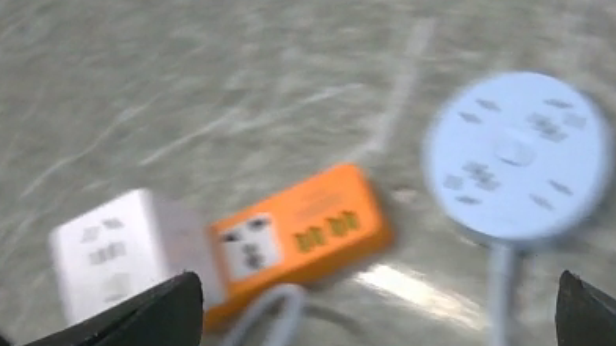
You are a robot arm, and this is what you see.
[request] Suppose a robot must pull the white cube socket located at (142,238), not push it, so it lines up with the image centre. Which side of the white cube socket should the gripper hold, right or left?
[reply] right
[request] To crop away whatever lies beyond the orange power strip, on the side opposite the white cube socket, which edge of the image would you trim, right or left?
[reply] right
